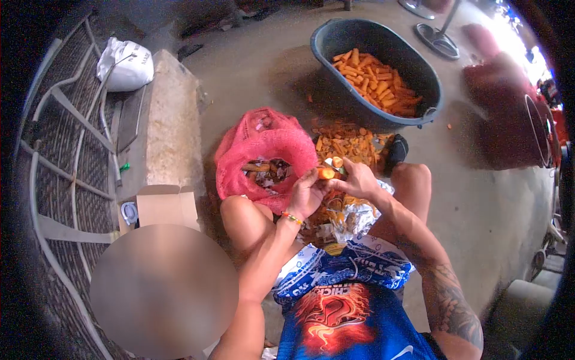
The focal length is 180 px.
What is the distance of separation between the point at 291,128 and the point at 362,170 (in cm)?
39.2

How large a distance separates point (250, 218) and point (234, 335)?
11.60 inches

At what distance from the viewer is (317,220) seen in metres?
0.825

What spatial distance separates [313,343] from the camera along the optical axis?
0.223m

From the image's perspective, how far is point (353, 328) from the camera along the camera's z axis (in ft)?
0.844

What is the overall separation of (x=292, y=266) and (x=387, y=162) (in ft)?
2.369

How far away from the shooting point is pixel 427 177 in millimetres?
393

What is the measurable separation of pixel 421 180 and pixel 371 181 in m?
0.145

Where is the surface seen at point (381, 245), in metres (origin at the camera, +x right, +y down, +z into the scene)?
(0.242, 0.158, 0.450)

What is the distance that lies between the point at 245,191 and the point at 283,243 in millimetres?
389

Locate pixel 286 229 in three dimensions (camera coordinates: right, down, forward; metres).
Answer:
(-0.019, 0.100, 0.441)

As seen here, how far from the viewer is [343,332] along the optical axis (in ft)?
0.810

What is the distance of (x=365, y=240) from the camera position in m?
0.518

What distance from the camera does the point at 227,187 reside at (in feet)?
2.451

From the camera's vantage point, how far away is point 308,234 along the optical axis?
2.784 ft

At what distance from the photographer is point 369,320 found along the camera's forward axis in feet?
0.943

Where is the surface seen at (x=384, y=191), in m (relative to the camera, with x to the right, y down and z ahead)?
(0.225, 0.007, 0.421)

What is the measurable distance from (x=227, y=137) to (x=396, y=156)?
839 millimetres
